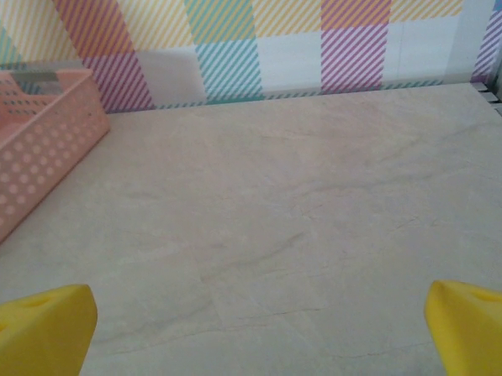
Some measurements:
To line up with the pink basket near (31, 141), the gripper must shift left.
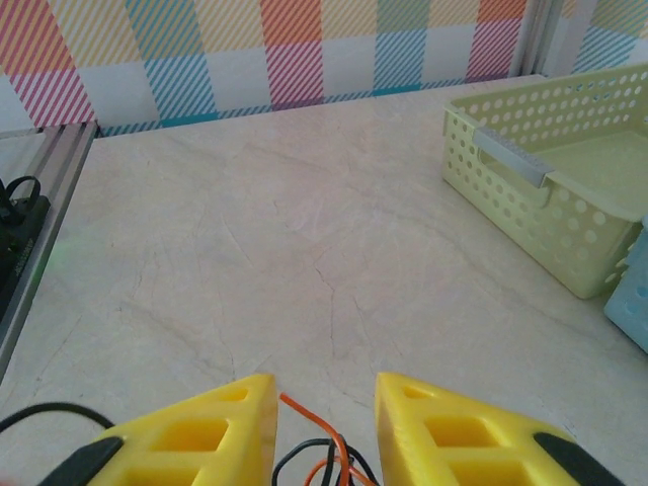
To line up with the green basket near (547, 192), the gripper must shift right.
